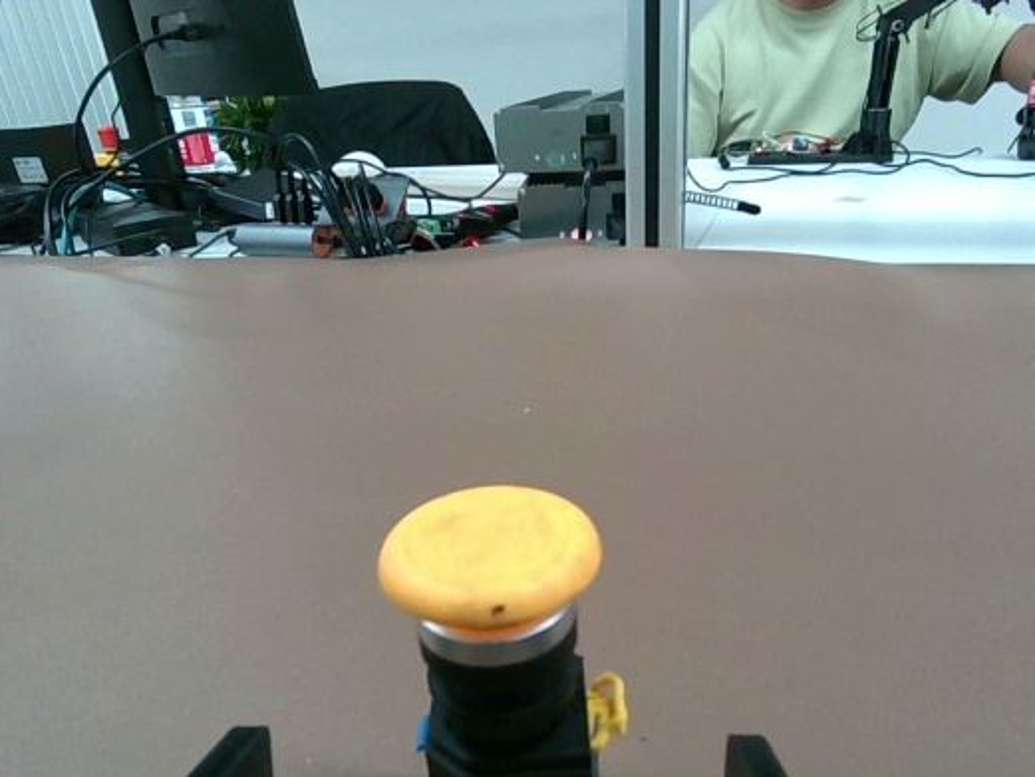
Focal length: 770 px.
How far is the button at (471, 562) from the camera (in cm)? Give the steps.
Physical size: about 3.8 cm
Edge pixels: (377, 574), (600, 546)
Size in pixels = sqrt((600 - 377)^2 + (574 - 546)^2) = 225 px
Depth = focal length * physical size / size in pixels = 770 * 3.8 / 225 = 13.0 cm
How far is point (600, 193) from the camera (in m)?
0.666
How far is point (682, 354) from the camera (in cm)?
41.8
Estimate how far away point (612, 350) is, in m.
0.431
